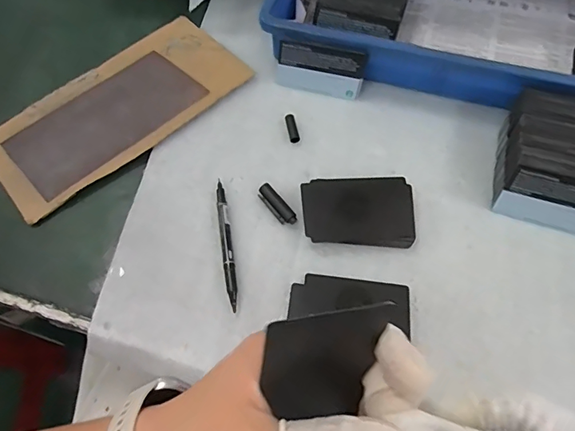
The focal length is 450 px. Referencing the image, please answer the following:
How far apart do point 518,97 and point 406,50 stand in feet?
0.35

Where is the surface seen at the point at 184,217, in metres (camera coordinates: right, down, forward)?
(-0.098, 0.001, 0.415)

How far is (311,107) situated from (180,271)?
0.21m

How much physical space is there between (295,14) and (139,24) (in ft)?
0.65

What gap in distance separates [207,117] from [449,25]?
0.29 m

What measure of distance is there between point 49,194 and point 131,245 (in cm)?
10.5

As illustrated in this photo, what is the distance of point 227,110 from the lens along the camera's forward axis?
0.46 meters

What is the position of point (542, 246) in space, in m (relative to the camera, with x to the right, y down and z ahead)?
(0.212, 0.025, 0.419)

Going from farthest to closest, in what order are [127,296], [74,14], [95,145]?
[74,14] > [95,145] > [127,296]

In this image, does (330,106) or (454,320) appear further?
(330,106)

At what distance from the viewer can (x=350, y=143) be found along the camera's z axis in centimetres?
45.4

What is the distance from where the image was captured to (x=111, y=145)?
443 millimetres

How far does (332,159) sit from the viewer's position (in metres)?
0.45

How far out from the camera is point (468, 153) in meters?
0.45

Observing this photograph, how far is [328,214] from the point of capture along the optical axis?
407 millimetres

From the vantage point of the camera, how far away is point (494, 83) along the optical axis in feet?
1.43

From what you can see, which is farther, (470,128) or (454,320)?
(470,128)

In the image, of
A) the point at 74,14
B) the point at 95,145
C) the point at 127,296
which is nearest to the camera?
the point at 127,296

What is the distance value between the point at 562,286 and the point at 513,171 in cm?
10.0

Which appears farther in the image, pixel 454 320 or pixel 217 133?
pixel 217 133

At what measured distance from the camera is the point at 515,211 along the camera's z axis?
42.8cm

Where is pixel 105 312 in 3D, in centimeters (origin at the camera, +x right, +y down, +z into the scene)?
(-15.8, 8.3, 37.7)

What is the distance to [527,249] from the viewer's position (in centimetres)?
41.8
